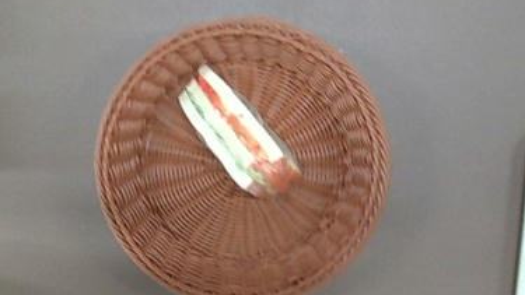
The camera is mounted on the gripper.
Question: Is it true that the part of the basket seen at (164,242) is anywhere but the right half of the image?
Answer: yes

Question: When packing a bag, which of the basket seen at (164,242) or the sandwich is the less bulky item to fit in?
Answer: the sandwich

